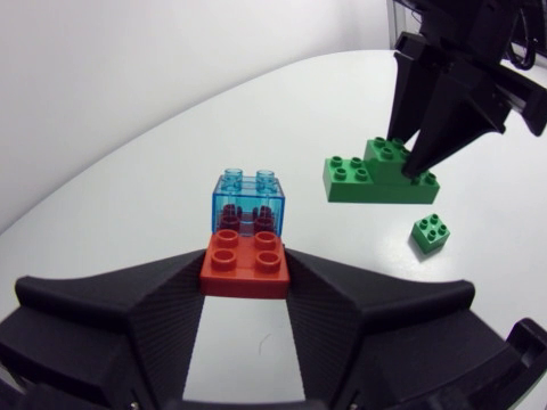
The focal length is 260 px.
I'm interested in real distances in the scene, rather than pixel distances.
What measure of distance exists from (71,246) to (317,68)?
29.56 inches

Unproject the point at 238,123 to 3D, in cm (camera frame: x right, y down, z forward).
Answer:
(-6.8, -16.2, 49.6)

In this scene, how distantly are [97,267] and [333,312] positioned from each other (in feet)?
1.146

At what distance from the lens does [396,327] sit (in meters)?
0.039

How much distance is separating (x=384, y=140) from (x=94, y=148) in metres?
0.609

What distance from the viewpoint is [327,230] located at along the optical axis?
0.283 meters

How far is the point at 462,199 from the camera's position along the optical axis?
0.272m

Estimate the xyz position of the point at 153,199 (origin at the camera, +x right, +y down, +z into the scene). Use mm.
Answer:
(-185, -6, 370)

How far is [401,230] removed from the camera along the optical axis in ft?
0.864

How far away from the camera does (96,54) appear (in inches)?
15.46

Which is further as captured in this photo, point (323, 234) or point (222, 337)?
point (323, 234)

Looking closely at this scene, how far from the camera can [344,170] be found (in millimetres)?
184

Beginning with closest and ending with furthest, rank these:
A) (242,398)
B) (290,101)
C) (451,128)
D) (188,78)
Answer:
(451,128) < (242,398) < (290,101) < (188,78)

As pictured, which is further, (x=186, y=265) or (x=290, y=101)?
(x=290, y=101)

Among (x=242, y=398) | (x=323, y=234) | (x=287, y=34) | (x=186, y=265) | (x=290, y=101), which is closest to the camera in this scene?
(x=186, y=265)

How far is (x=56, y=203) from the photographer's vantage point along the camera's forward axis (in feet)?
1.368

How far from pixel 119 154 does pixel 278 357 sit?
0.532 metres

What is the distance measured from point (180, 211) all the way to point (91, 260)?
15.4cm

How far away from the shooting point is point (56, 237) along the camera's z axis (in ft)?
1.117

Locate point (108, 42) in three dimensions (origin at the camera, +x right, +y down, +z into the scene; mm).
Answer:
(-353, -354, 398)

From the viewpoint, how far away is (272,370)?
187 millimetres

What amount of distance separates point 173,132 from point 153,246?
1.034 feet

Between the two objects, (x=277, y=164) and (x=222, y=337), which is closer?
(x=222, y=337)
